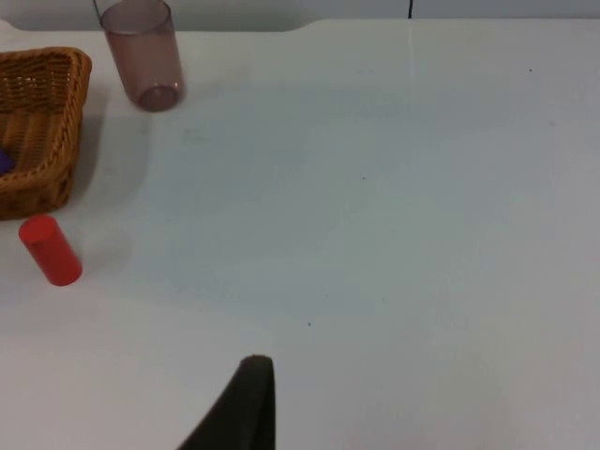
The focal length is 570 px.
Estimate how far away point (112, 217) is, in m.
0.510
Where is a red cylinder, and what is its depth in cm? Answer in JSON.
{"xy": [52, 249], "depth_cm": 43.0}
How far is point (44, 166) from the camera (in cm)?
47.3
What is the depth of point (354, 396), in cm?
39.1
